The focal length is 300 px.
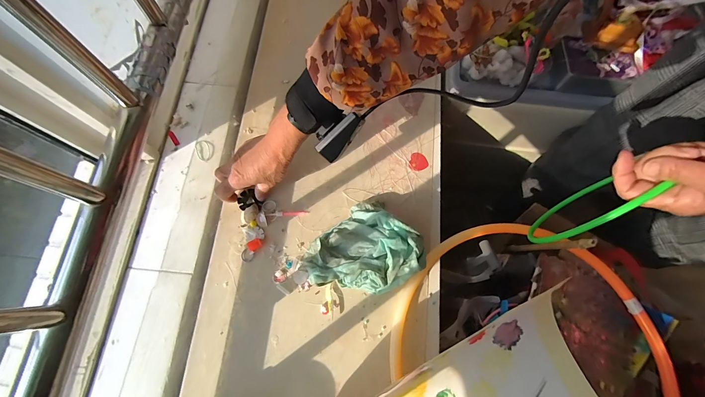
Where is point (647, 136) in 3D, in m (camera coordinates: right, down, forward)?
(0.450, -0.095, 0.457)

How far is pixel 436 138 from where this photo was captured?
52.8 cm

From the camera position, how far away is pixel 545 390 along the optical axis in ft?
1.178

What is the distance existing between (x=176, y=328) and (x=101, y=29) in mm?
446

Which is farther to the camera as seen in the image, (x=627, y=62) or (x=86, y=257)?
(x=627, y=62)

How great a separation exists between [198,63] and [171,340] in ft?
1.529

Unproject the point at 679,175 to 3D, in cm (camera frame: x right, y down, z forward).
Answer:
(30.2, -2.1, 27.6)

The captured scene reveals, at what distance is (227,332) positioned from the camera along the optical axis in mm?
425

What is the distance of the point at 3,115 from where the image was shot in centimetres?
32.0

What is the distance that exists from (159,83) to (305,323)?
380 millimetres

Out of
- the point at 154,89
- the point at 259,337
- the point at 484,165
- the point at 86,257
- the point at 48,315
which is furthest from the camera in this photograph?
the point at 484,165

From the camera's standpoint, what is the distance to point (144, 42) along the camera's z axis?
399mm

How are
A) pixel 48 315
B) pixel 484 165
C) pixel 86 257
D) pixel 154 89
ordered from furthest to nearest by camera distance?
pixel 484 165
pixel 154 89
pixel 86 257
pixel 48 315

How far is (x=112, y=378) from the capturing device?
0.408 metres

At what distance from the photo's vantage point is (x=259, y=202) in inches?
18.95

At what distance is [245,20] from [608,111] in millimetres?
692

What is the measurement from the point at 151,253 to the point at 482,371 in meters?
0.489

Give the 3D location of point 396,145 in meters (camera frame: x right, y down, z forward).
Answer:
(0.077, -0.092, 0.520)

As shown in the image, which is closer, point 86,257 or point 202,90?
point 86,257

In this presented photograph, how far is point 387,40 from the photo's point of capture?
0.905 feet

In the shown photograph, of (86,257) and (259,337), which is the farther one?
(259,337)

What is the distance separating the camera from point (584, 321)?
0.464 meters

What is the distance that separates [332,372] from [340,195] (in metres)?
0.258
